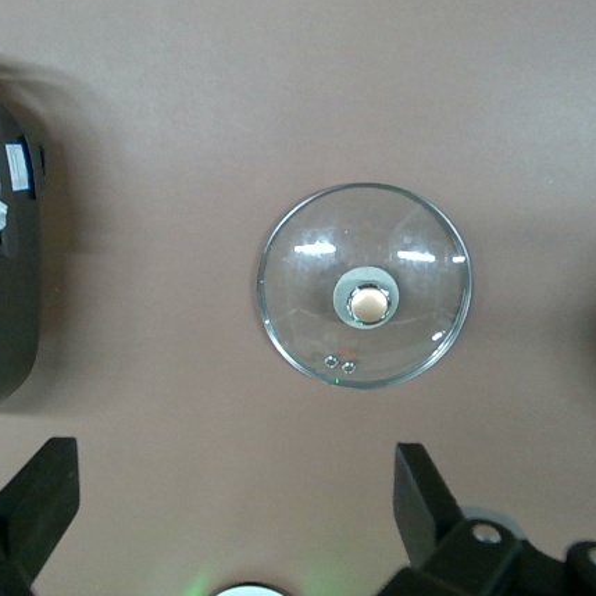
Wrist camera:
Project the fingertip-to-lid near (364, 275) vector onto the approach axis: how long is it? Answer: 41.5 cm
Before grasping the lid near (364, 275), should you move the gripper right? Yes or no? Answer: Yes
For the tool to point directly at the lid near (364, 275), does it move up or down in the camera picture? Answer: Up
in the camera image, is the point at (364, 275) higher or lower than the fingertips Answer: Higher
